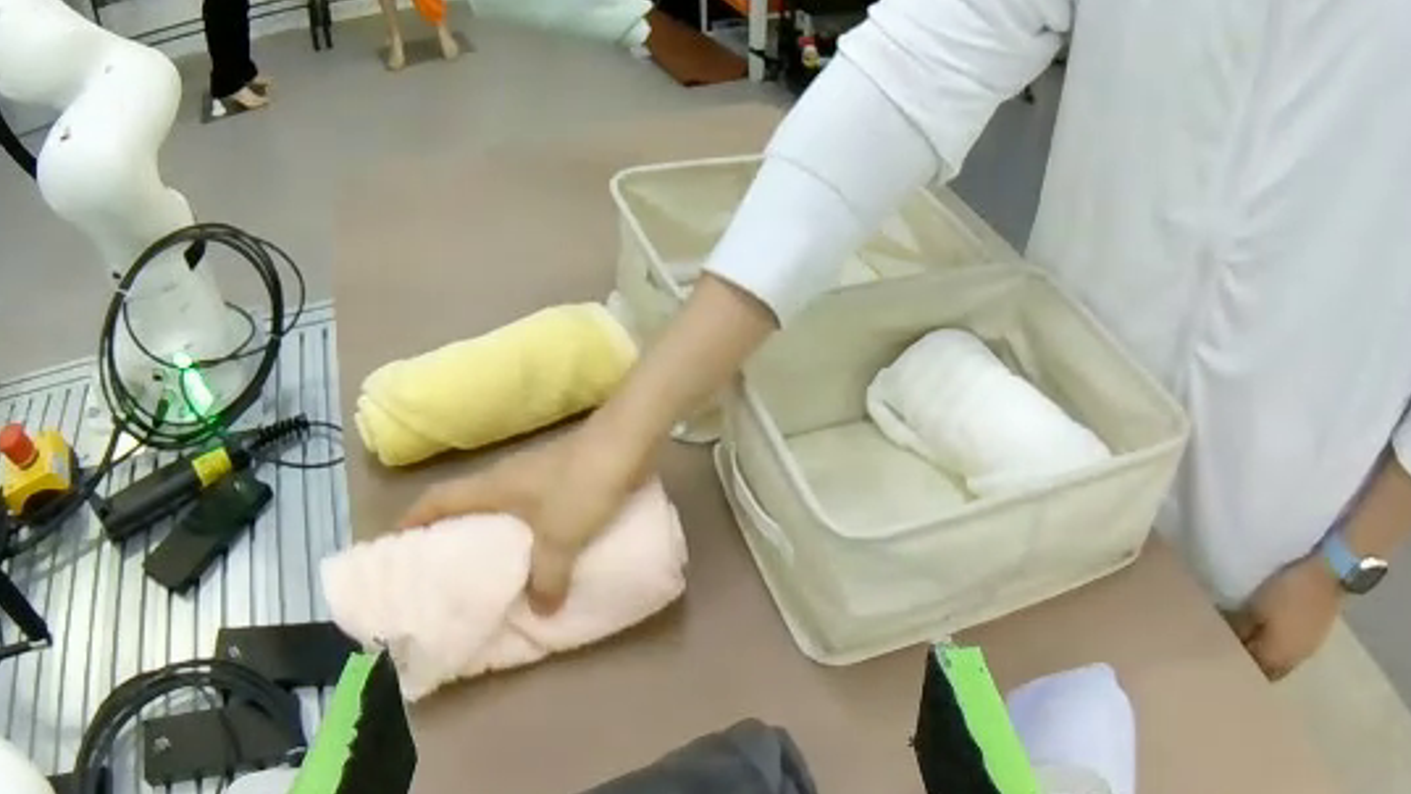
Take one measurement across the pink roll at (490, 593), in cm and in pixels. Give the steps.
Physical size ≈ 22.5 cm
Endpoints: (346, 633), (683, 541)
Apparent size = √((683 - 346)² + (633 - 541)²) = 349 px
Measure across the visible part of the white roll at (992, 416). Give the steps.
Physical size ≈ 9.3 cm
Endpoints: (947, 471), (1024, 378)
Apparent size = √((1024 - 947)² + (471 - 378)²) = 121 px
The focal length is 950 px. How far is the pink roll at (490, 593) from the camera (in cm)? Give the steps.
Depth = focal length · physical size / apparent size = 950 · 22.5 / 349 = 61.2 cm
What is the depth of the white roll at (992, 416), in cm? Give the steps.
Depth = focal length · physical size / apparent size = 950 · 9.3 / 121 = 73.0 cm
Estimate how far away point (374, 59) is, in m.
3.65
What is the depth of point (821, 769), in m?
0.55
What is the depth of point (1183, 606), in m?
0.63
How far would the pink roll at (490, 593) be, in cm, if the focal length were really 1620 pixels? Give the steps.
Depth = focal length · physical size / apparent size = 1620 · 22.5 / 349 = 104.4 cm
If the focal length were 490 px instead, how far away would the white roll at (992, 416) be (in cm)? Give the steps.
Depth = focal length · physical size / apparent size = 490 · 9.3 / 121 = 37.7 cm
